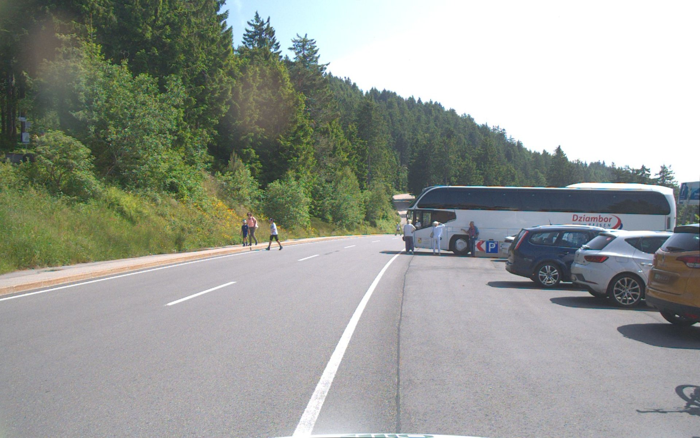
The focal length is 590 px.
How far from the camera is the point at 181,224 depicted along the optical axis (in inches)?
1175

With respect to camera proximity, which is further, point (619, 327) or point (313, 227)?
point (313, 227)

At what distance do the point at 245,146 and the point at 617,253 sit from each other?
148 ft

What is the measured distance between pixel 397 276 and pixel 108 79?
1945 centimetres

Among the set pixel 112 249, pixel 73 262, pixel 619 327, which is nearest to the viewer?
pixel 619 327

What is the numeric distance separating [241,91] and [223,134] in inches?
179

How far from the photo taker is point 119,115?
87.7 feet

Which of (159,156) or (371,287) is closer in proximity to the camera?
(371,287)

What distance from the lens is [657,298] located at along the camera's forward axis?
8.88 metres

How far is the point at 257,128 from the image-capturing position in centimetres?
5410

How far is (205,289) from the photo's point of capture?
1277cm

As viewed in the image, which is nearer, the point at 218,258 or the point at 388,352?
the point at 388,352

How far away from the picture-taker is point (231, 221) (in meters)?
37.5

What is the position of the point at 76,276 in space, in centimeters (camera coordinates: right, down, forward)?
(-679, 140, 1430)

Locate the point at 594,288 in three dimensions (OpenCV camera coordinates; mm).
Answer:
(4726, 1367, 11653)

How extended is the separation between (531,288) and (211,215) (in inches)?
1000

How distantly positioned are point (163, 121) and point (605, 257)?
2390 centimetres

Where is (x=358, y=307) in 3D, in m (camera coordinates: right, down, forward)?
(0.05, 1.53, 10.29)

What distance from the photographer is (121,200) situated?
2467cm

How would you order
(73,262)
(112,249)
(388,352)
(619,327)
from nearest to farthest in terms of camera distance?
(388,352) → (619,327) → (73,262) → (112,249)

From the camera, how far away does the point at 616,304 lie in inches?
458

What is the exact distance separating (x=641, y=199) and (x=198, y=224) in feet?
73.8

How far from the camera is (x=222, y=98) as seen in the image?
4746 cm
